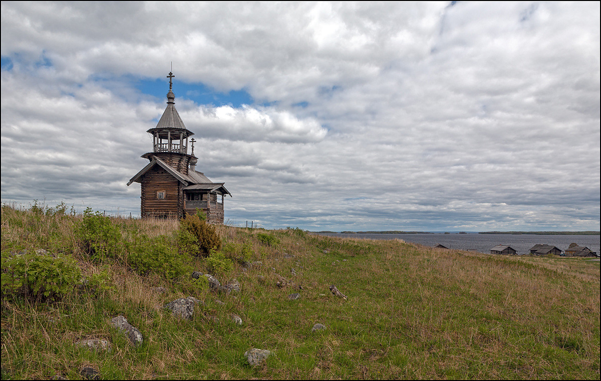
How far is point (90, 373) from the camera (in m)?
4.234
